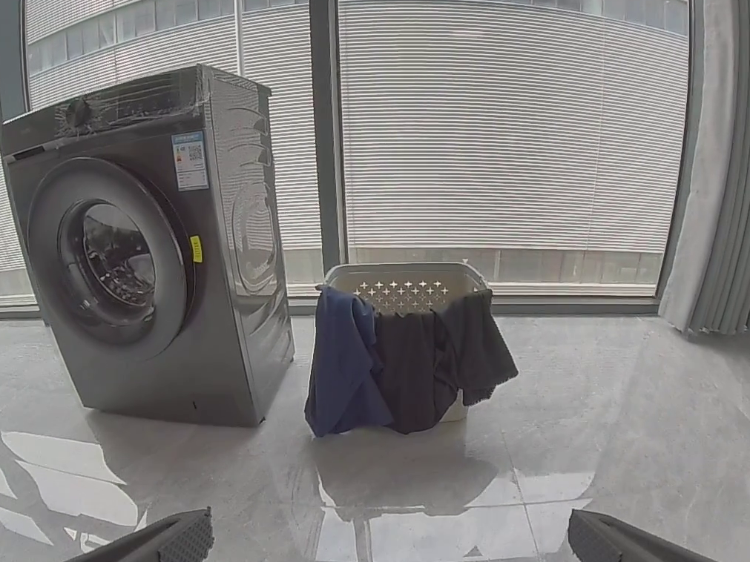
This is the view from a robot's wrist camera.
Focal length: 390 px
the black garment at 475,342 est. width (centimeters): 12.0
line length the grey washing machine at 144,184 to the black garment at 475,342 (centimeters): 73.9
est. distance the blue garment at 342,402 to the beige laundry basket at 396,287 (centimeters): 37.5
